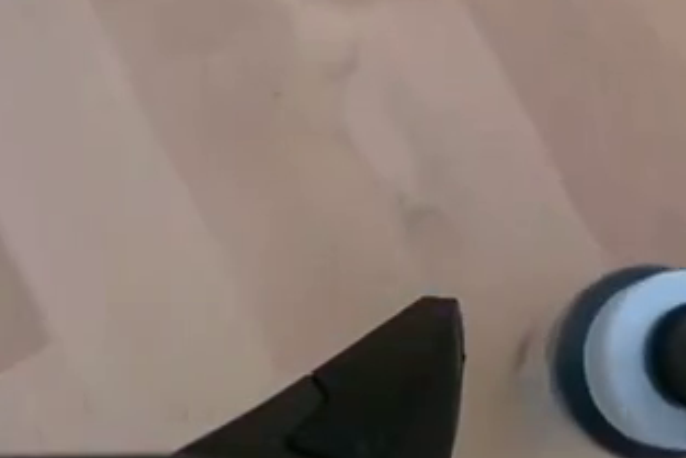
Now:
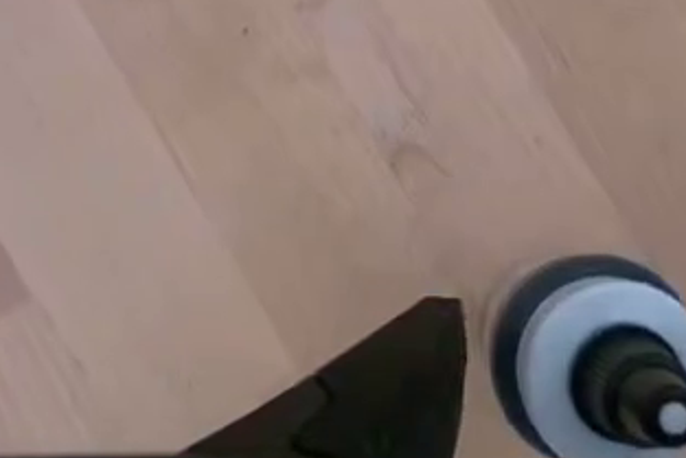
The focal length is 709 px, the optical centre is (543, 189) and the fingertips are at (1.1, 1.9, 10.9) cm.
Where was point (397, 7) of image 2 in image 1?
[419, 78]
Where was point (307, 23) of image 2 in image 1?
[333, 91]
